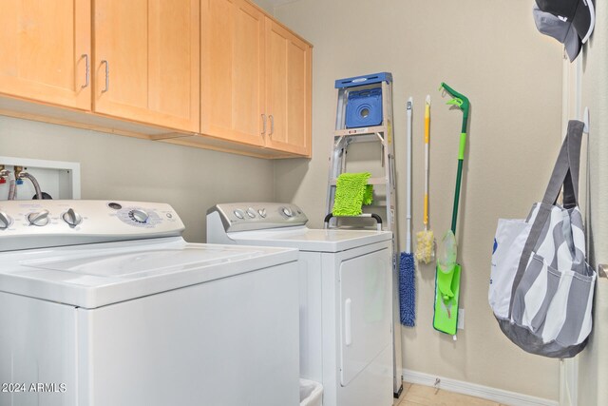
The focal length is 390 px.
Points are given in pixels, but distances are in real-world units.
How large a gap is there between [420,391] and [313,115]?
6.61 feet

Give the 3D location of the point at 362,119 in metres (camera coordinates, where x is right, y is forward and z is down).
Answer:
(0.40, 2.64, -0.57)

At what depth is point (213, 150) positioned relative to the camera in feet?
7.94

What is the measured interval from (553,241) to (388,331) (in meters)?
1.34

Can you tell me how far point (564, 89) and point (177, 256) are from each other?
84.6 inches

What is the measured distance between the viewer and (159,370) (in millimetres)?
852

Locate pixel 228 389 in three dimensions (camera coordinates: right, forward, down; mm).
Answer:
(-203, 1038, 502)

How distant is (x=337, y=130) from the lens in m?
2.70

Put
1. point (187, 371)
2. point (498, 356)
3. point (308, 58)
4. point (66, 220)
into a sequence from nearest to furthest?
point (187, 371)
point (66, 220)
point (498, 356)
point (308, 58)

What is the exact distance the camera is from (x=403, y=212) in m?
2.59

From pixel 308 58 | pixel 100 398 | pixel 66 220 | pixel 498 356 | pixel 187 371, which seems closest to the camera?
pixel 100 398

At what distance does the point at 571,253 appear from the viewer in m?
0.98

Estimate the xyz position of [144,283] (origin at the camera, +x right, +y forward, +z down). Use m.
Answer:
(-0.35, 0.84, 0.18)

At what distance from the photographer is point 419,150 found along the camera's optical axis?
8.36 feet

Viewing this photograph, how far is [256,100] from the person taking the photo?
2.25 metres

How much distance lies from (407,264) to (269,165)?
1.28 meters

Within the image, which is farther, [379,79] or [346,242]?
[379,79]

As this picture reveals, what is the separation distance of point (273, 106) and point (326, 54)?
2.44 ft

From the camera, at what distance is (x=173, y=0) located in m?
1.70

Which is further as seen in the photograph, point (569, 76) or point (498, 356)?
point (498, 356)

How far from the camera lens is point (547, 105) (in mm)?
2199

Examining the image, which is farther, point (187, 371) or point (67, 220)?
point (67, 220)

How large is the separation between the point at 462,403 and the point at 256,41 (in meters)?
2.47
